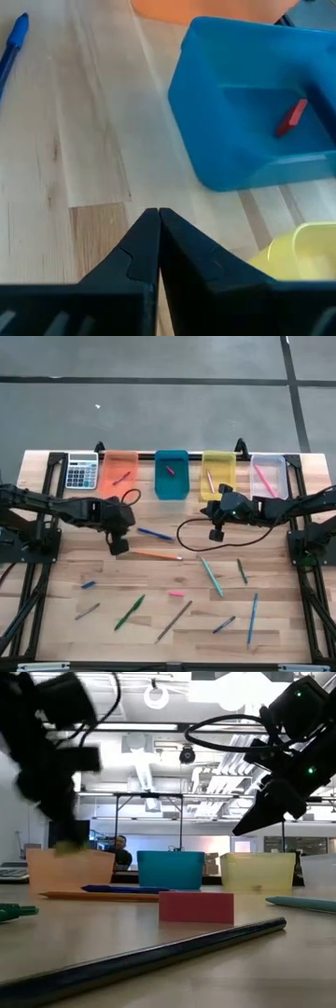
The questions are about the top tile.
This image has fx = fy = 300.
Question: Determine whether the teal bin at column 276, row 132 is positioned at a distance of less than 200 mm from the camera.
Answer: no

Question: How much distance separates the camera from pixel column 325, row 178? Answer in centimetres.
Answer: about 30.1 cm

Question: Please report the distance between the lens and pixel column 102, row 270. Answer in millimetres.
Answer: about 61 mm

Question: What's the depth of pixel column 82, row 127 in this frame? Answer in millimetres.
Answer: about 225 mm

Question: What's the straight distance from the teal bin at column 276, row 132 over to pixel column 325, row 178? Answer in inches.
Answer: about 2.4 in

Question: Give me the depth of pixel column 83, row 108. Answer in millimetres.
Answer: about 233 mm

